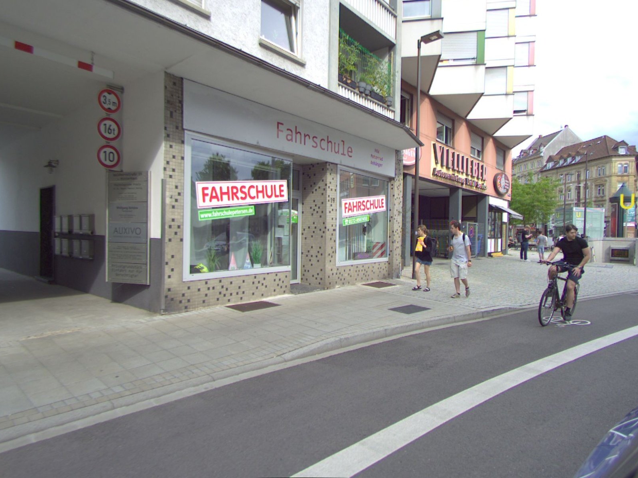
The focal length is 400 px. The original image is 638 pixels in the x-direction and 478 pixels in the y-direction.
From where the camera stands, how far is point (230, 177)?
824 cm

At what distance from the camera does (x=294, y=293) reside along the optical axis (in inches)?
337

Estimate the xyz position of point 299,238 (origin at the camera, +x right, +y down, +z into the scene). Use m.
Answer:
(-0.50, -0.01, 9.80)

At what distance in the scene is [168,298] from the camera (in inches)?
246

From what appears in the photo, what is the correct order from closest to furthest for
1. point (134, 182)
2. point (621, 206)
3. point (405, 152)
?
point (134, 182), point (405, 152), point (621, 206)

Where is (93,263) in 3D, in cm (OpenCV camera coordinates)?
(-465, 48, 800)

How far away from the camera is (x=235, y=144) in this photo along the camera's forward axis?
729 cm

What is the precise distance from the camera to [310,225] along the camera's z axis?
382 inches

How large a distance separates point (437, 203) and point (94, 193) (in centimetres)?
2125

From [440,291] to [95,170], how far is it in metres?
8.24

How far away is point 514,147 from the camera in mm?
27034

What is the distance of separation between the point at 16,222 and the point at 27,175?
1.71 m

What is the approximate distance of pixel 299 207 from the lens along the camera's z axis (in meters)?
9.79

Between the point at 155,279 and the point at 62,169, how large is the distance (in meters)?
4.84

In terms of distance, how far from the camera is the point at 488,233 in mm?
23381

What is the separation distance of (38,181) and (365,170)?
345 inches

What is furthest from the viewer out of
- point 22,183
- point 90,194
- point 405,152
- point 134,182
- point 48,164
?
point 405,152

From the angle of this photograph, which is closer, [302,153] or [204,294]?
[204,294]

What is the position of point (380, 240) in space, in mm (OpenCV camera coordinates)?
(1854, 47, 12064)

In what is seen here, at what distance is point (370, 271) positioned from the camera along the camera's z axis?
11.1m

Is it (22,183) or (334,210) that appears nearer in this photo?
(334,210)

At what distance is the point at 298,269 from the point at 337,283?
1.01m

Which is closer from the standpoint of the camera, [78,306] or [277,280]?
[78,306]
